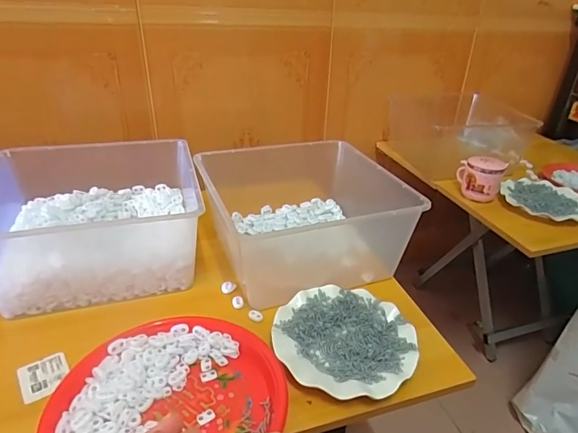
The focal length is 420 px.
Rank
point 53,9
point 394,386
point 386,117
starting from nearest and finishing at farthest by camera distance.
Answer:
point 394,386, point 53,9, point 386,117

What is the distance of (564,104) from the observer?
1.190 meters

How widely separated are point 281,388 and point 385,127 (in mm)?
865

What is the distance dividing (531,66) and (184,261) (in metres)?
1.175

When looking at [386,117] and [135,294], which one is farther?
[386,117]

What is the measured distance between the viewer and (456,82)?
1.145 m

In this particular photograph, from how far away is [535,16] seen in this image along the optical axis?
1.134 metres

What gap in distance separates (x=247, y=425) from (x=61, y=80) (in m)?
0.783

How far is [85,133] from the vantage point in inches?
37.02

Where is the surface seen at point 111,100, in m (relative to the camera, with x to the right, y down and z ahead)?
(-0.383, -0.250, 0.920)

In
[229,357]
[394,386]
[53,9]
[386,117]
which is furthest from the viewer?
[386,117]

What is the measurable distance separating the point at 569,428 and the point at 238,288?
2.612 ft

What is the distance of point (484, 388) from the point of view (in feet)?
3.371

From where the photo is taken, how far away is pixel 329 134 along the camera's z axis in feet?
3.686

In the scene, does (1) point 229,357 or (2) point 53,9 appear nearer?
(1) point 229,357

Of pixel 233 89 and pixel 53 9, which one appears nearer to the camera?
pixel 53 9

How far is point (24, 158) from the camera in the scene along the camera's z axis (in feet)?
2.293

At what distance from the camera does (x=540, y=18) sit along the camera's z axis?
1.131 m

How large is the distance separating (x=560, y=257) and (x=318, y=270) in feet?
2.567

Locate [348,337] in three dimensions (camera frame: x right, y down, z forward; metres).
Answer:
(0.079, 0.161, 0.546)

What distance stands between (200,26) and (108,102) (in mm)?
257

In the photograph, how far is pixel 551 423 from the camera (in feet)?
2.915

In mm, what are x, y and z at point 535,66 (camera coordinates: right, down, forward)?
(729, -445, 1194)
